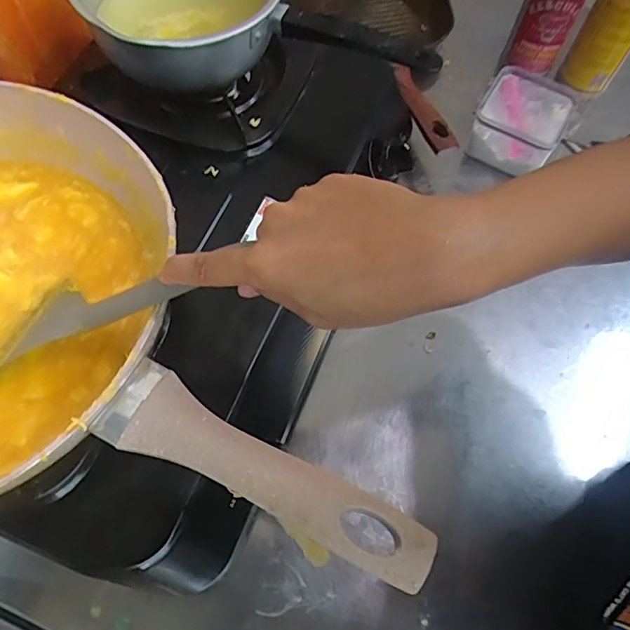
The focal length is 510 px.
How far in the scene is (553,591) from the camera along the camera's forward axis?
1.501 feet

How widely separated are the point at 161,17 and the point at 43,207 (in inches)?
10.00

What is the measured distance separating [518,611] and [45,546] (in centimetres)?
39.2

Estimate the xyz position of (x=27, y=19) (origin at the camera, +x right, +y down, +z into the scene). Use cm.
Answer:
(-31.3, -32.1, 55.5)

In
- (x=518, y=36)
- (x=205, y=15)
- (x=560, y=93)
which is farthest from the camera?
(x=518, y=36)

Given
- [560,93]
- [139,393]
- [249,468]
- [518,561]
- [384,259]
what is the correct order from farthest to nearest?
[560,93], [518,561], [139,393], [249,468], [384,259]

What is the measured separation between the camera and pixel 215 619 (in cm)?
43.2

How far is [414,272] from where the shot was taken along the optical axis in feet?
0.697

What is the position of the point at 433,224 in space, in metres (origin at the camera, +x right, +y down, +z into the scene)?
(0.049, -0.038, 0.213)

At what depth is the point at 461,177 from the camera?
0.670 metres

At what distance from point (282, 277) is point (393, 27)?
0.764m

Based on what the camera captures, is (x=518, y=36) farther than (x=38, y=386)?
Yes

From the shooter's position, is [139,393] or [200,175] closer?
[139,393]

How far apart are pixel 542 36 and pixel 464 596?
0.682m

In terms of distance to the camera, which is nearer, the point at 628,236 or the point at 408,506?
the point at 628,236

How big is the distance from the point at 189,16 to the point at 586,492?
61.8 centimetres

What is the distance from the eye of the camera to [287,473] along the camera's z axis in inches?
10.37

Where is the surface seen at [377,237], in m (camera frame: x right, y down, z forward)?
(0.026, -0.033, 0.215)

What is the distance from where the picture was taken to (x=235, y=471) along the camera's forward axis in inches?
10.55

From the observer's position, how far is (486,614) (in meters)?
0.449

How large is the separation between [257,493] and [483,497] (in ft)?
1.014

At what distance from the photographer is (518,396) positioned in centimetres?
52.7

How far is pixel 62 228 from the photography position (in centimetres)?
39.1
